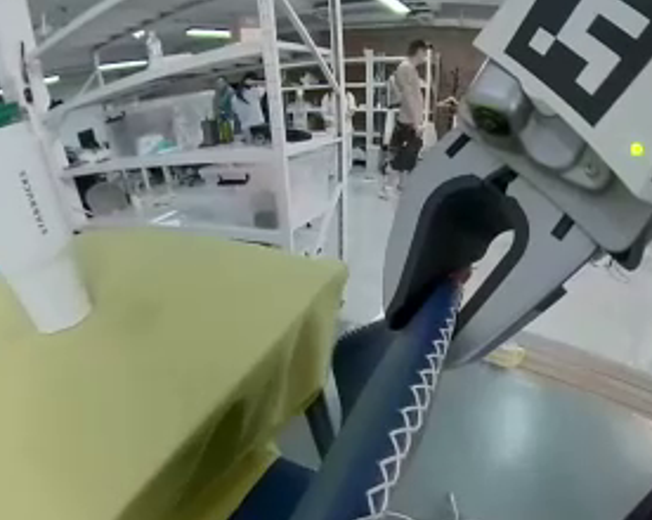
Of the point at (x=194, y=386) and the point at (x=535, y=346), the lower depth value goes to the point at (x=194, y=386).
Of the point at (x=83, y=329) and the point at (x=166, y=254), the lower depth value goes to the point at (x=83, y=329).
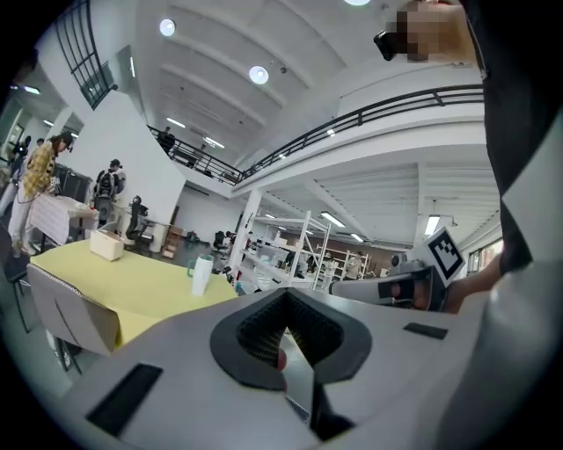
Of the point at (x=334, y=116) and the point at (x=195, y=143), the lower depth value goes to the point at (x=334, y=116).
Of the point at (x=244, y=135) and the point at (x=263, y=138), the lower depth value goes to the point at (x=263, y=138).
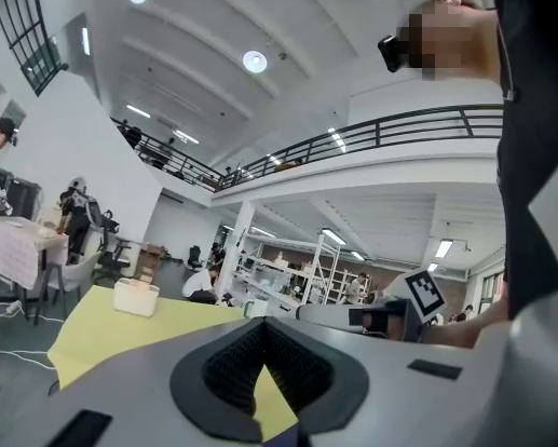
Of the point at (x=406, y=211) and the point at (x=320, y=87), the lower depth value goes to the point at (x=406, y=211).
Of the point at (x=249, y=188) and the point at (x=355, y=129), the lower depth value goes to the point at (x=355, y=129).
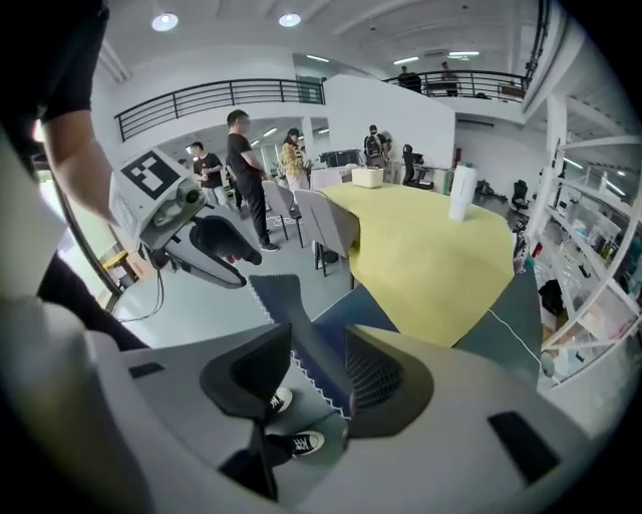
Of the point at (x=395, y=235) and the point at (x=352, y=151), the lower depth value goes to the point at (x=395, y=235).
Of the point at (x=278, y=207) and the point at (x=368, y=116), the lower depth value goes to the point at (x=278, y=207).
